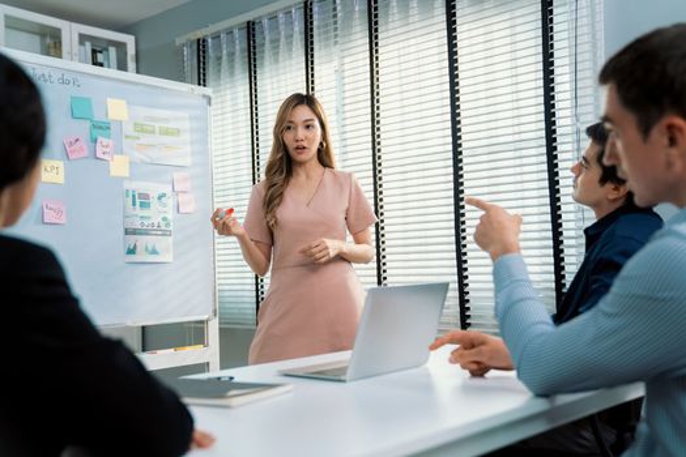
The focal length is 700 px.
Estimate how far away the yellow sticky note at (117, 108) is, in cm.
300.8
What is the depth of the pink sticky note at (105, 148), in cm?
293.8
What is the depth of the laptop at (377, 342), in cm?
151.1
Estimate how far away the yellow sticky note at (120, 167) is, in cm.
299.4
